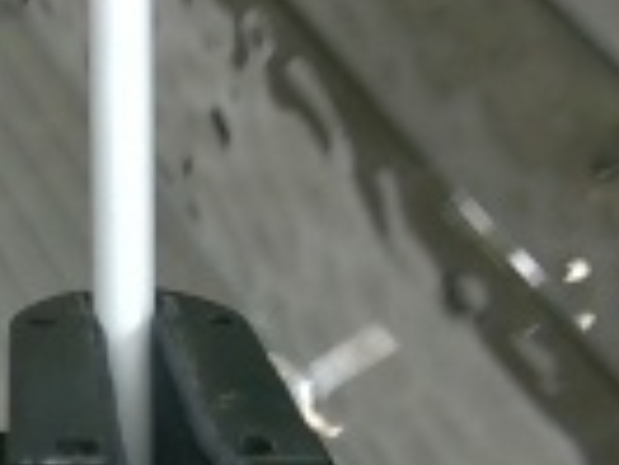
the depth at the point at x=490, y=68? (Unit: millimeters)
240
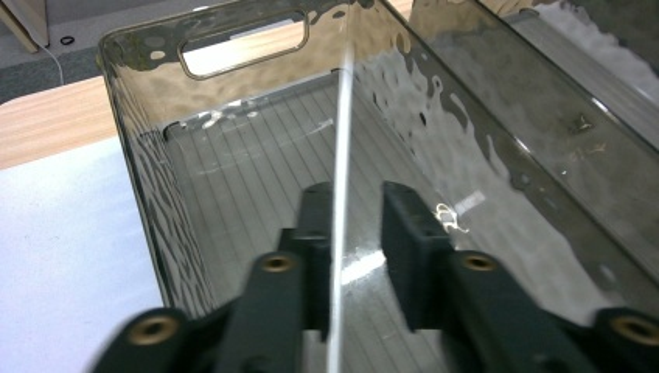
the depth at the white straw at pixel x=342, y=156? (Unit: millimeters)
227
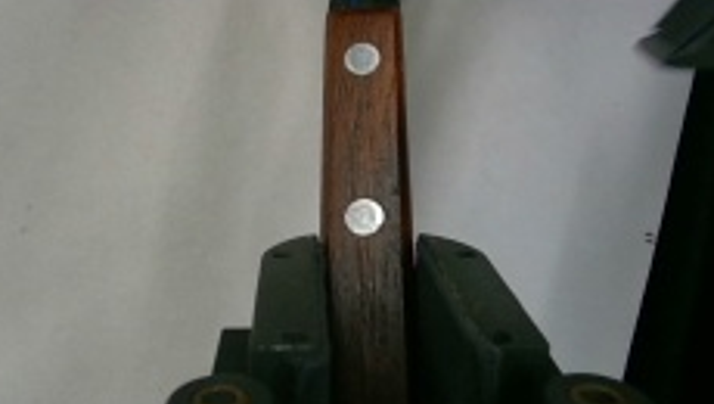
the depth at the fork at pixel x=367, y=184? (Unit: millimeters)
94
